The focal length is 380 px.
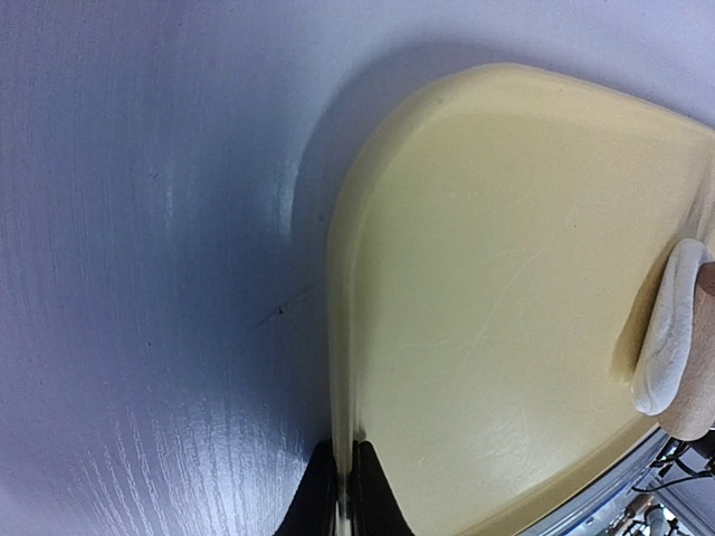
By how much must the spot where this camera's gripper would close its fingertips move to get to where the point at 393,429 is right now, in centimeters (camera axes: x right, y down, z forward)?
(1.3, -0.4, 0.7)

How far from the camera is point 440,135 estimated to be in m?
0.072

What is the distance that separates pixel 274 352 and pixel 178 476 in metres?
0.046

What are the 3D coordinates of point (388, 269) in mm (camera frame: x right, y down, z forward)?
(8, 2, 79)

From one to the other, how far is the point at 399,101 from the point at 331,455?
79 millimetres

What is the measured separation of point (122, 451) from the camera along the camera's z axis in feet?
0.231

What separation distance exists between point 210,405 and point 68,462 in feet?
0.141

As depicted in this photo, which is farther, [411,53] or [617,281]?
[617,281]

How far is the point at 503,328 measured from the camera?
0.344 ft

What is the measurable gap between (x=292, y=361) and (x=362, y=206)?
0.035 metres

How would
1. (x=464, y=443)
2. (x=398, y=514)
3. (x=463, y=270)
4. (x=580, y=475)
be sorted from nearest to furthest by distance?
(x=398, y=514)
(x=463, y=270)
(x=464, y=443)
(x=580, y=475)

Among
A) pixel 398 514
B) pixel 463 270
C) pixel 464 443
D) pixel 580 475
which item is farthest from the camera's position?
pixel 580 475

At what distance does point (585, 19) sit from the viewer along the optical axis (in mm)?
72

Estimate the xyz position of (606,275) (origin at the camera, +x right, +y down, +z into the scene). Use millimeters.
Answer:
(97, 5, 120)

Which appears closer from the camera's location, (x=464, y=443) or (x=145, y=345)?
(x=145, y=345)

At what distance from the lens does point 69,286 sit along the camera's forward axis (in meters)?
0.054

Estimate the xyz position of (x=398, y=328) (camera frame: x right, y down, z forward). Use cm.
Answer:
(1.2, 1.6, 8.7)

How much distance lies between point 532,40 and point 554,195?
0.142 feet

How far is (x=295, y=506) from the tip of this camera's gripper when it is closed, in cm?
3.3

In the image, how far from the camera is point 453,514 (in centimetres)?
15.1

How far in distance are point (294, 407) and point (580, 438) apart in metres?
0.188

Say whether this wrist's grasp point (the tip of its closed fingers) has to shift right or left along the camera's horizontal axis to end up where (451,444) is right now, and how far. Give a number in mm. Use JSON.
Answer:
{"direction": "right", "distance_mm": 36}

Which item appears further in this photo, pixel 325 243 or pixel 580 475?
pixel 580 475

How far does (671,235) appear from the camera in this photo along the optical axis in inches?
5.32

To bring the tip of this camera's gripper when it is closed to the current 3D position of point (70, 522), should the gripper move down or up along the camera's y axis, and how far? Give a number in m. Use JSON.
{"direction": "down", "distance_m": 0.025}

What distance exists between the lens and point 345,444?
9.2 centimetres

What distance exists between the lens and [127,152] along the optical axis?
51 millimetres
